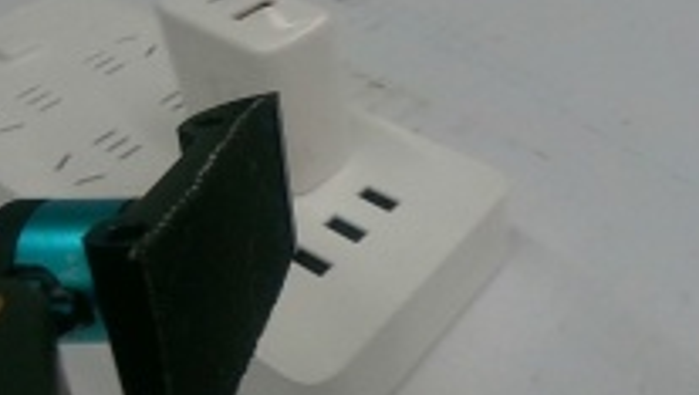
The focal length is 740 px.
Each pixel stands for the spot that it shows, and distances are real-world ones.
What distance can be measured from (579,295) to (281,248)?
0.418 feet

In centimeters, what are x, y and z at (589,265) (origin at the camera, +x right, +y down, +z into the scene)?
(7.4, 2.1, 22.0)

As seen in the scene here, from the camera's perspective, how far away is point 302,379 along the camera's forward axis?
172 millimetres

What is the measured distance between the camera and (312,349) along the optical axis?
6.95 inches

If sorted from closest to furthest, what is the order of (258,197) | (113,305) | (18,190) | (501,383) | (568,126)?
(113,305)
(258,197)
(501,383)
(18,190)
(568,126)

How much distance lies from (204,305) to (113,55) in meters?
0.213

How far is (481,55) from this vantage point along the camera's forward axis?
1.014 feet

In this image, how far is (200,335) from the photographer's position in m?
0.085

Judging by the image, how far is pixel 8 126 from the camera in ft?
0.832

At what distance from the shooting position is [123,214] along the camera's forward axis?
8.4 centimetres

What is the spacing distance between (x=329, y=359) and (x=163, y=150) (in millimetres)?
95

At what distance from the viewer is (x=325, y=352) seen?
0.176 m

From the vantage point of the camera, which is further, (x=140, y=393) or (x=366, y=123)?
(x=366, y=123)

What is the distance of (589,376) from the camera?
0.633 ft

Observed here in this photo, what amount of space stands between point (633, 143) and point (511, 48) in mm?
76

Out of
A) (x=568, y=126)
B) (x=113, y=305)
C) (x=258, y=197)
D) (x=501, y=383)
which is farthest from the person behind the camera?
(x=568, y=126)

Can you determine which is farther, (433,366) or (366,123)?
(366,123)

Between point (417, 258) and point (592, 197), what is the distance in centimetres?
8.3

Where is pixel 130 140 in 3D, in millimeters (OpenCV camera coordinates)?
(-66, -18, 242)

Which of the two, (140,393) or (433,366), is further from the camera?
(433,366)

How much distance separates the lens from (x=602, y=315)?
206 millimetres

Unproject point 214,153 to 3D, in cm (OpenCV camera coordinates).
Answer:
(-1.6, -0.5, 9.4)

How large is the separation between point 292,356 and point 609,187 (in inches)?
5.06
